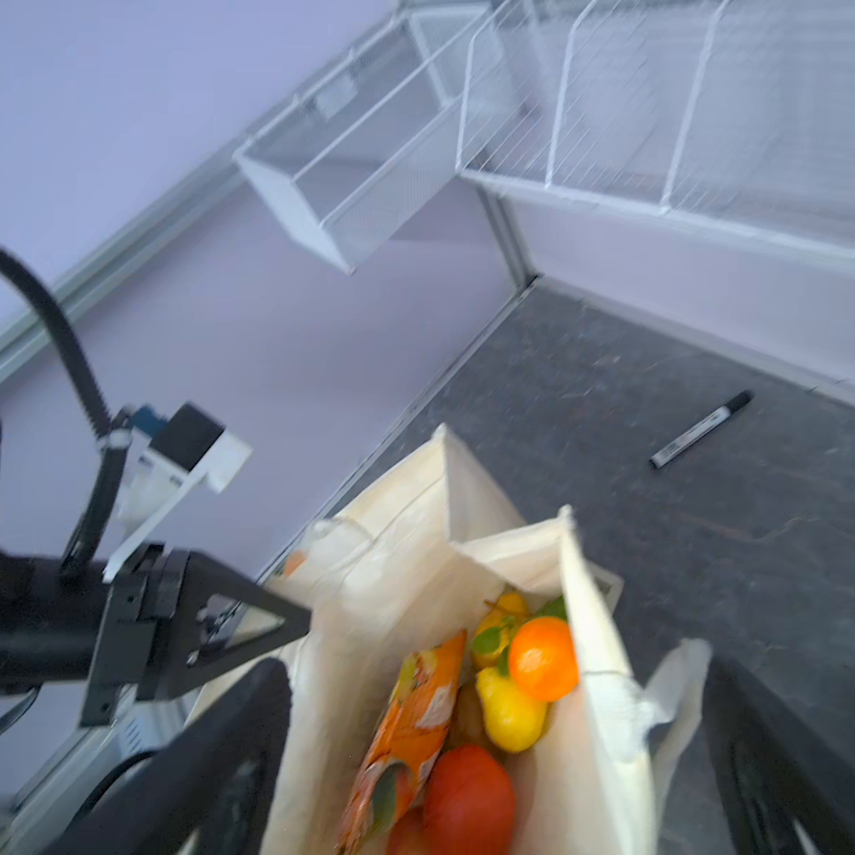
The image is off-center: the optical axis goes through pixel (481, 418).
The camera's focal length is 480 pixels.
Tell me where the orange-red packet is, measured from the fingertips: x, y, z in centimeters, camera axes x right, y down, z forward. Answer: -5.9, 17.5, 26.9
